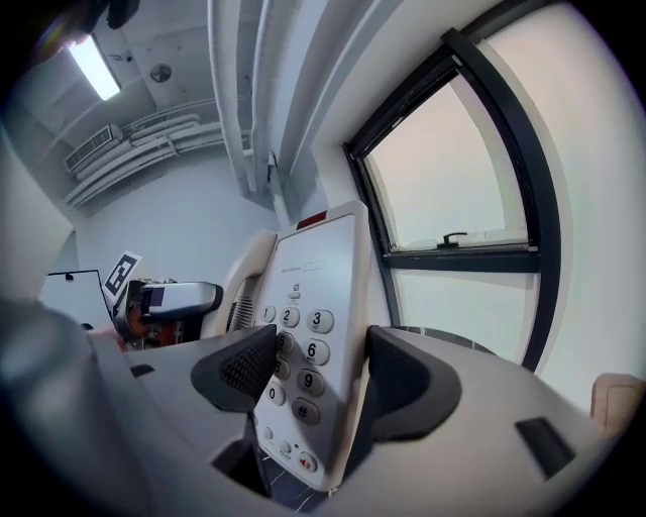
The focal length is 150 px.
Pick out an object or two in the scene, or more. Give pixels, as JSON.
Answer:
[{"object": "small red button", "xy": [303, 461]}]

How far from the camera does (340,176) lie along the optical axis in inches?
38.34

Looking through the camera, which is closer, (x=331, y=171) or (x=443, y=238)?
(x=443, y=238)

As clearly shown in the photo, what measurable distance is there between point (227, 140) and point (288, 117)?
43.6 cm

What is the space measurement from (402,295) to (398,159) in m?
0.92

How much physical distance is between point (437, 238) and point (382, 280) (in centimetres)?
48.1

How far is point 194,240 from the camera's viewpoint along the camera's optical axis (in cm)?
146.8

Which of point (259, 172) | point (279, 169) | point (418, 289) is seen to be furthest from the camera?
point (279, 169)

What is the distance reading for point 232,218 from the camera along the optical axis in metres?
1.66

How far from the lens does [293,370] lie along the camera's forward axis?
0.284 ft

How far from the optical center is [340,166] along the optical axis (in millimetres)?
981

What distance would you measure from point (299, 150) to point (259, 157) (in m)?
0.33

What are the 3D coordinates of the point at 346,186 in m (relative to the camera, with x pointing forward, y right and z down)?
(0.988, 0.153, -0.476)

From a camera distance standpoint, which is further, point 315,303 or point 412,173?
point 412,173

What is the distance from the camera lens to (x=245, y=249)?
0.421 ft

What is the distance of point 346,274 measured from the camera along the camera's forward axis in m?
0.09

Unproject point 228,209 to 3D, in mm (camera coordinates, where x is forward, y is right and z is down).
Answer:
(1640, -1165, -562)

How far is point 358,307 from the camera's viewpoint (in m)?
0.08
